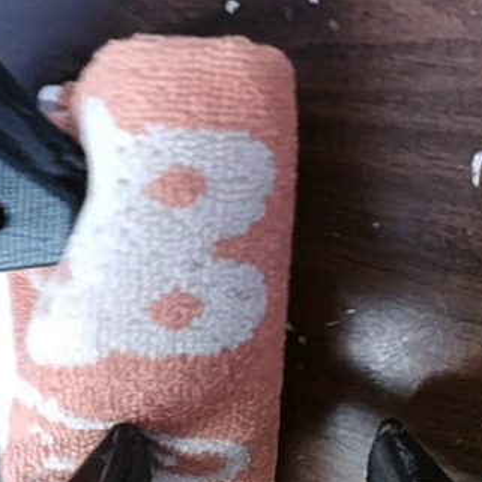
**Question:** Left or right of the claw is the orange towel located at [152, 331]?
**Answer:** Left, as far as I can tell.

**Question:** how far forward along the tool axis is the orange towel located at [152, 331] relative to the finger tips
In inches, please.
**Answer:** Still 0.2 in.

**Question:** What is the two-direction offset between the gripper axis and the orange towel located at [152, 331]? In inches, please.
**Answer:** It's 0.7 in left and 1.0 in up.

